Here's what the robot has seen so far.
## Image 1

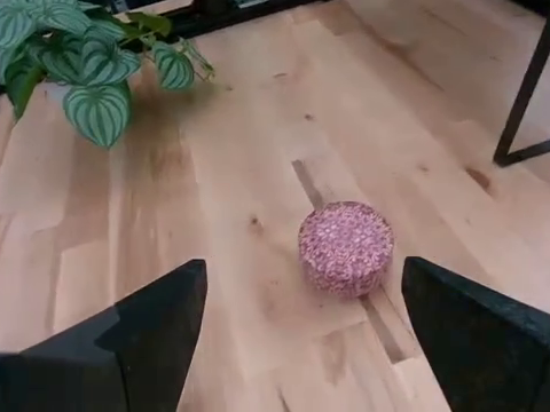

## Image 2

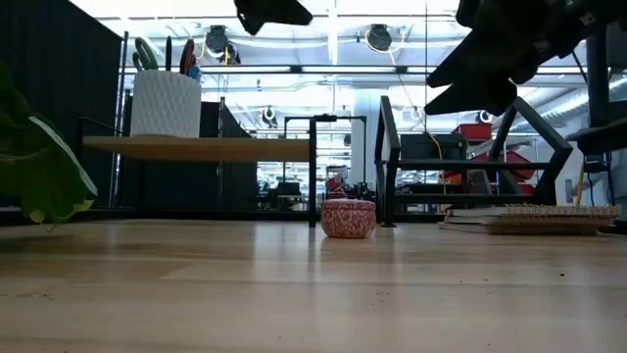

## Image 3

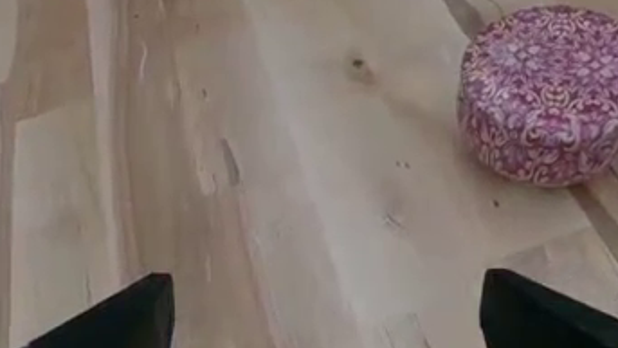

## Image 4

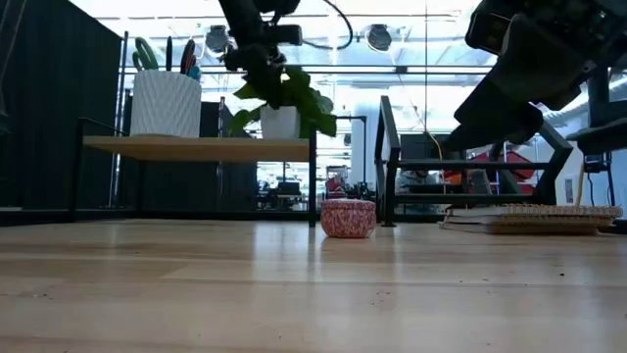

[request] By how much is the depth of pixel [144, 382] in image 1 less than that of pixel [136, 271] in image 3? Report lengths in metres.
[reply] 0.163
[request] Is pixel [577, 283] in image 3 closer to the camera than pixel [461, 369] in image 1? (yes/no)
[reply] no
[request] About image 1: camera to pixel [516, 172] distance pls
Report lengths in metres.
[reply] 0.306
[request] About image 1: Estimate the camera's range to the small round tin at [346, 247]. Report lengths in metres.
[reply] 0.237
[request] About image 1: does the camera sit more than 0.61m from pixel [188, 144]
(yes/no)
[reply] no
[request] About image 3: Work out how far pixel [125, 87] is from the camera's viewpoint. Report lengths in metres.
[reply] 0.291
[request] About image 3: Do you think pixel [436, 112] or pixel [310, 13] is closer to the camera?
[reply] pixel [436, 112]
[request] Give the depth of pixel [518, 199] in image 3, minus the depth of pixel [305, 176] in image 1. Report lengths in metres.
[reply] -0.117
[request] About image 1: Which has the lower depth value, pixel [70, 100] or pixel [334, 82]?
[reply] pixel [70, 100]
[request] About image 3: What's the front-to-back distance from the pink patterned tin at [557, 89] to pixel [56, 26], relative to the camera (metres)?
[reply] 0.133
